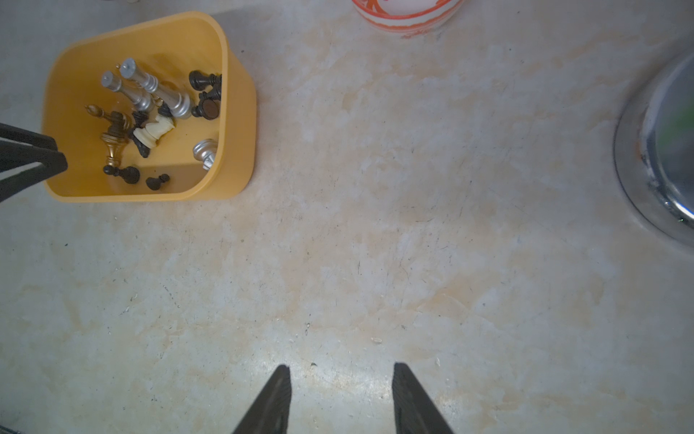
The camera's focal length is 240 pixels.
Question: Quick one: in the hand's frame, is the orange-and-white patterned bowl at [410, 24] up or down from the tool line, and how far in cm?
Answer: up by 13.5

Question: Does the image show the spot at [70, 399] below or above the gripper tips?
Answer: below

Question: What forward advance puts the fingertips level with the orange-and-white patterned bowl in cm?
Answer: 17.3

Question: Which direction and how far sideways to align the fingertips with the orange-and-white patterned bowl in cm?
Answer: right by 5.1

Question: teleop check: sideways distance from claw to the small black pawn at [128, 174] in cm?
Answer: left by 27.2

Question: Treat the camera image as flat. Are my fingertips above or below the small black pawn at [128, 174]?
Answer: below

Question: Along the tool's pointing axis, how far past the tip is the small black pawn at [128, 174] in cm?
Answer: 23.6

